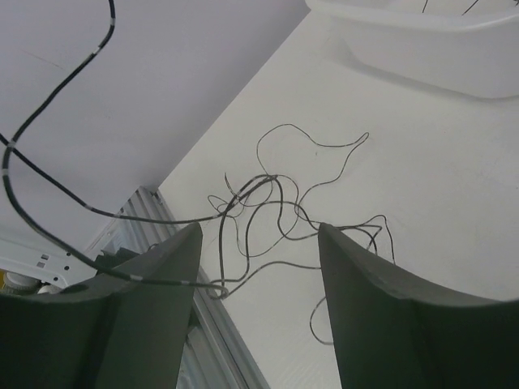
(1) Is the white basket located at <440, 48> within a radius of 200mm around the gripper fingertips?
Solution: No
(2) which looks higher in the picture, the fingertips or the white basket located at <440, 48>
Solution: The white basket located at <440, 48>
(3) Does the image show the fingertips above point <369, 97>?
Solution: No
